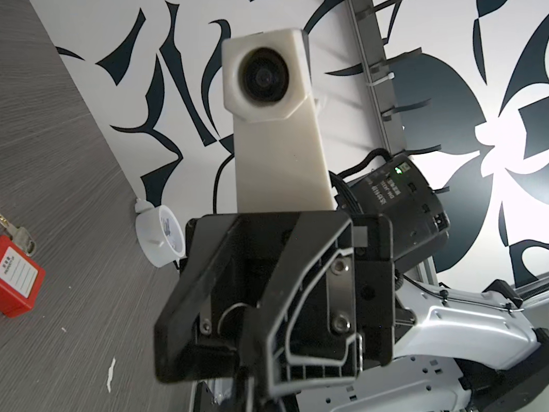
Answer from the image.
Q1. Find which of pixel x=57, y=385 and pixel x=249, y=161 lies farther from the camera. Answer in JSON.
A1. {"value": "pixel x=57, y=385"}

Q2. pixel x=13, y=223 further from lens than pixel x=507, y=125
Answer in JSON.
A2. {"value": false}

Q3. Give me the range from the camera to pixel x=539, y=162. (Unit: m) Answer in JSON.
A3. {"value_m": 0.700}

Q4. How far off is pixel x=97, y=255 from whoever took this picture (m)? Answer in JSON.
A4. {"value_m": 0.389}

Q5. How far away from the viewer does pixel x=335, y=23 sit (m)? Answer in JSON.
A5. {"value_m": 0.582}

